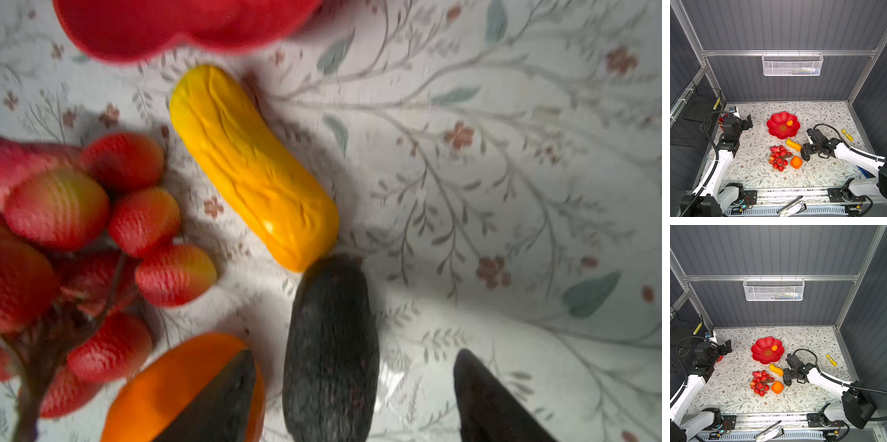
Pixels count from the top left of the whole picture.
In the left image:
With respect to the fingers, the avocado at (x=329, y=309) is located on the left.
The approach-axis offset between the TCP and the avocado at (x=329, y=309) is 3.2 cm.
